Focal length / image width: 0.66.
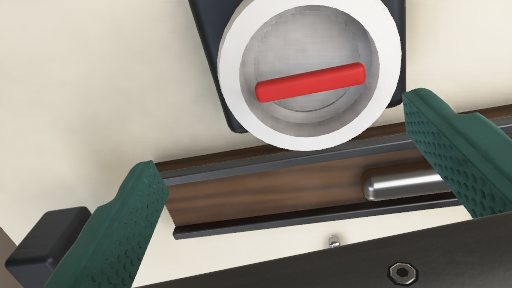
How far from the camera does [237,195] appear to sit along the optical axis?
33.2 cm

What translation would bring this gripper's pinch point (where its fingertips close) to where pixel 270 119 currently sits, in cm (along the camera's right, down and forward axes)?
(-0.1, -1.5, 4.0)

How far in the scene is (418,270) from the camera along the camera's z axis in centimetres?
5.5

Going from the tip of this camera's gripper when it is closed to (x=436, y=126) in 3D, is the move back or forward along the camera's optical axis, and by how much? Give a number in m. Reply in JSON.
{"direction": "back", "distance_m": 0.042}

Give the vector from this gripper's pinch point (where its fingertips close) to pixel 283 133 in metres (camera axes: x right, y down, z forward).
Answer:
(0.006, -0.007, 0.034)

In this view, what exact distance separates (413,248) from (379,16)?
0.123 metres

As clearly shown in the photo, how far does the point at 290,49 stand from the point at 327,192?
178 millimetres

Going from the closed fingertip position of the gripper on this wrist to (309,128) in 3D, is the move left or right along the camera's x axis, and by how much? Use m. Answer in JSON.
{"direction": "right", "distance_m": 0.022}

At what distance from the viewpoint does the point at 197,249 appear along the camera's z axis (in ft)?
1.327

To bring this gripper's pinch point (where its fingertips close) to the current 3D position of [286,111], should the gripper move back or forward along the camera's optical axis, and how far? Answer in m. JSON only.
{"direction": "forward", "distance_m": 0.046}

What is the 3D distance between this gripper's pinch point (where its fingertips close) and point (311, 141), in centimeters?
4.2

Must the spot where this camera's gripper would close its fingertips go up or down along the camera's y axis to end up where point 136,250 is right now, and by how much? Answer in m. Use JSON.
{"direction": "down", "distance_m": 0.038}

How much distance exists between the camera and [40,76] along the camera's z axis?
29.7 centimetres

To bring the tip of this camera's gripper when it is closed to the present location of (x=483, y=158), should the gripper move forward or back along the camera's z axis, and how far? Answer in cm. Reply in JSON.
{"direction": "back", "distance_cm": 6.1}

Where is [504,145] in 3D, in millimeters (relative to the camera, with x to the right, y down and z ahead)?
(67, 0, 93)

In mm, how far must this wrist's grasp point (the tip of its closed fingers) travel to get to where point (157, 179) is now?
55

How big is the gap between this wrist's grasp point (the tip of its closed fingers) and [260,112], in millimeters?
43

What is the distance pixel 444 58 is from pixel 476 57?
0.93 inches

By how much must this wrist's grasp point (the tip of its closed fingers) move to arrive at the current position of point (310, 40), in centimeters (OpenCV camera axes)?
(2.0, -5.5, 2.6)

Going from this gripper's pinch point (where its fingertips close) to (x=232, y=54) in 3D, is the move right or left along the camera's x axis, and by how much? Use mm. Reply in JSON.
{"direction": "left", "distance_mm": 20}
